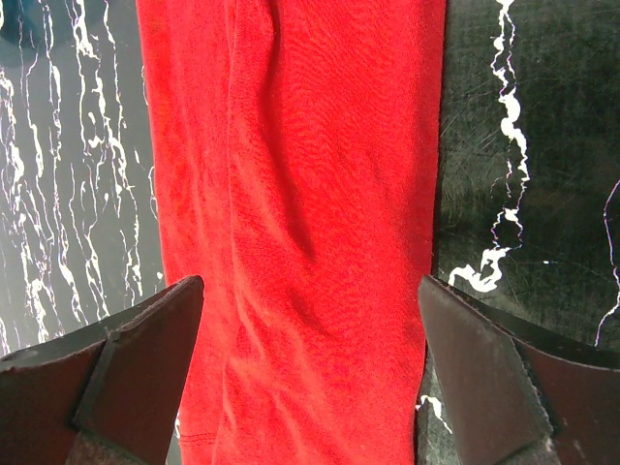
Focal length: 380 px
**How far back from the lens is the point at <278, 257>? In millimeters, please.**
About 216mm

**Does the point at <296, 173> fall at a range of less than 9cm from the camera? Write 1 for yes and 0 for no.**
0

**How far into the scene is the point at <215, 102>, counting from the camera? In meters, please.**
About 0.235m

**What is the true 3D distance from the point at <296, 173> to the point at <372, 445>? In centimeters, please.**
About 15.5cm

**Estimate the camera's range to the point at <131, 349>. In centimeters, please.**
About 9.1cm

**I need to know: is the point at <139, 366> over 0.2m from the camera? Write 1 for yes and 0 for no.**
0

